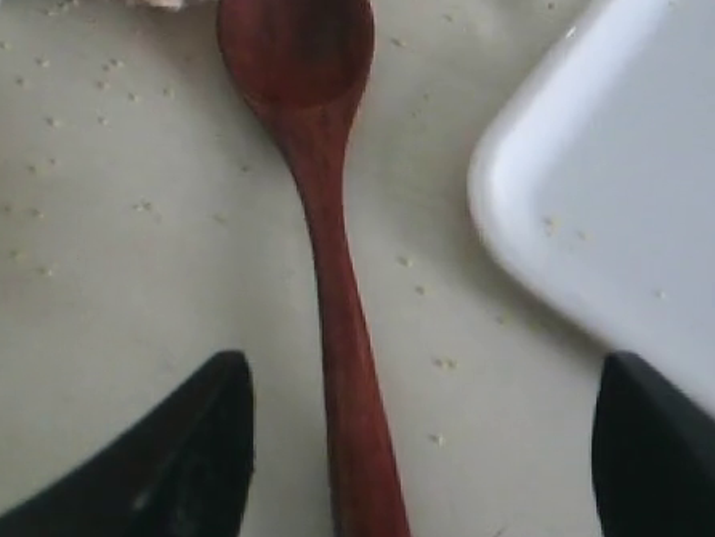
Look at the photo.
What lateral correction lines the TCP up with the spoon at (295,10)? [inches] I'd say 1.4 inches left.
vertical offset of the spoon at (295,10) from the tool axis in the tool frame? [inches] Move 1.8 inches up.
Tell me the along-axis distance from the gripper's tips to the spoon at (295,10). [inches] Approximately 4.5 inches.
